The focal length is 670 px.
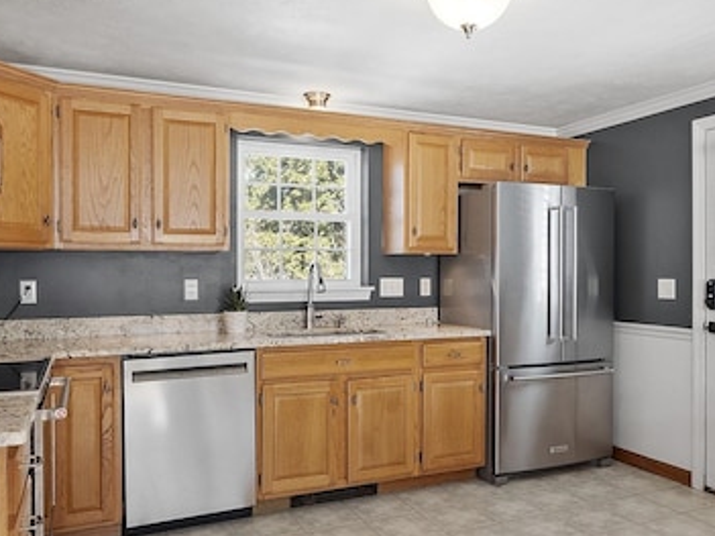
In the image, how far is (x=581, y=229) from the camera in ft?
13.3

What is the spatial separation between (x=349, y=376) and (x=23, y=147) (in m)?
1.89

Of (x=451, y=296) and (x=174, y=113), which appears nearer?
(x=174, y=113)

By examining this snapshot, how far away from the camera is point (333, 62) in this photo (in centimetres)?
337

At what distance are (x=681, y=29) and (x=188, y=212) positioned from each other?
248 cm

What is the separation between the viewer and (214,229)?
3.60 meters

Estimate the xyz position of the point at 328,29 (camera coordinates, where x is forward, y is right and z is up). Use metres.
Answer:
(2.93, -0.12, 1.02)

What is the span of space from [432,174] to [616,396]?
6.13 feet

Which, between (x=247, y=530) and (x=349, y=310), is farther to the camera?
(x=349, y=310)

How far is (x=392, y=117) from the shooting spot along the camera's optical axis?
4314 millimetres

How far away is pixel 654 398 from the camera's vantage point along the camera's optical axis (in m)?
3.99

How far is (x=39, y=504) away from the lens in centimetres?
208

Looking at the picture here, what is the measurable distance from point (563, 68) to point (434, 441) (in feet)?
6.95

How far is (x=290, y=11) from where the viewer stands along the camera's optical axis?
2.74 meters

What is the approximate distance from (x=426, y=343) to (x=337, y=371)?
0.56m

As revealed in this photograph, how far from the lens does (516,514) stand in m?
3.36

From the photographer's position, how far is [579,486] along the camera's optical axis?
149 inches

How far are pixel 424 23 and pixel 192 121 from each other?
137 cm

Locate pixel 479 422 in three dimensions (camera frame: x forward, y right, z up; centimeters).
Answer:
(389, 72, -91)

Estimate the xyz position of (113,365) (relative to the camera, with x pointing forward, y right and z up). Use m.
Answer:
(3.12, -1.10, -0.45)

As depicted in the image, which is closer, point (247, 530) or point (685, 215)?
point (247, 530)
